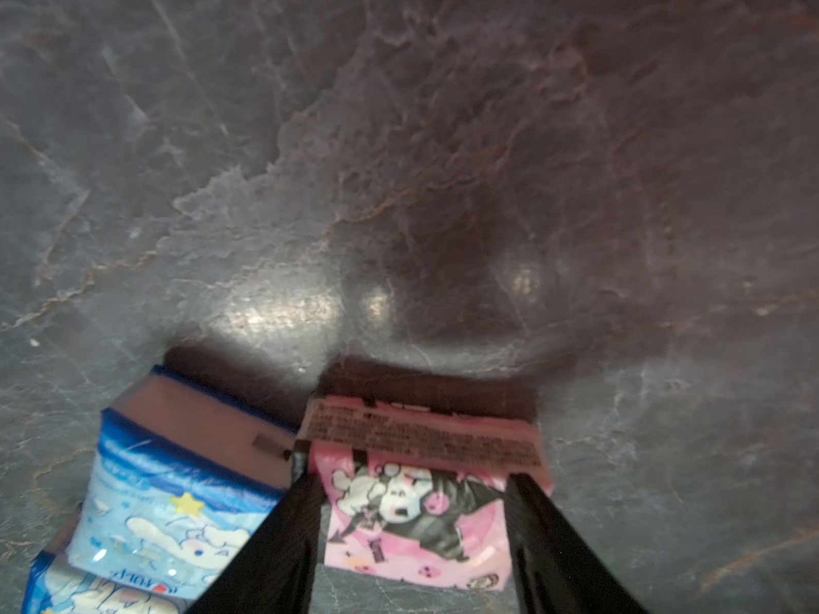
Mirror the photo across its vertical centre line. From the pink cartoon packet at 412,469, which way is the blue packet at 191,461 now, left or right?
right
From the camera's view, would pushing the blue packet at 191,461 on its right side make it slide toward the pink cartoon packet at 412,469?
no
